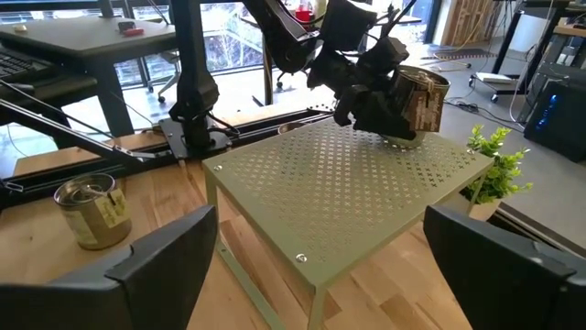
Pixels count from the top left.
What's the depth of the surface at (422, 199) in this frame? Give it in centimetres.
~33.2 cm
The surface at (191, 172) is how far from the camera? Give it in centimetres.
~62.3 cm
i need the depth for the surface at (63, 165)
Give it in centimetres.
~59.8 cm
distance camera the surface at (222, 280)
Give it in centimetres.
~41.2 cm
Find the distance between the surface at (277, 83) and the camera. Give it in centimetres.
~342.7 cm
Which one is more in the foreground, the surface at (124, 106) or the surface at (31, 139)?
The surface at (124, 106)
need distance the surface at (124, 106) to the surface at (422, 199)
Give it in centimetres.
~103.2 cm
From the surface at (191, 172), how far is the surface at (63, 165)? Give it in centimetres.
~25.6 cm
